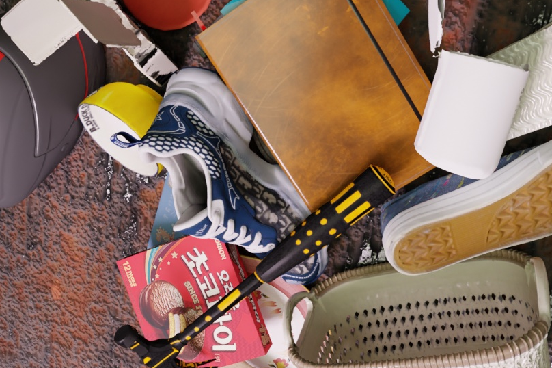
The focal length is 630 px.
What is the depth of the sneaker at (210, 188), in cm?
64.8
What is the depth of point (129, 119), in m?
0.686
